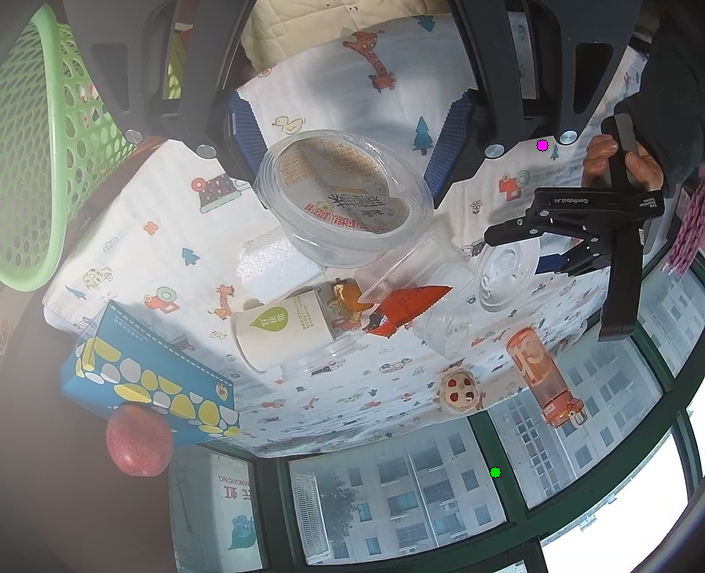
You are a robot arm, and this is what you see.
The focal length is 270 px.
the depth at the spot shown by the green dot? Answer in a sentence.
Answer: It's 46.5 cm away.
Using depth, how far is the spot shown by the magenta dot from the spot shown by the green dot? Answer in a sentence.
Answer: I get 69.4 cm.
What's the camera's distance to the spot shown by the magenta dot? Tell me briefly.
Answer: About 20.6 cm.
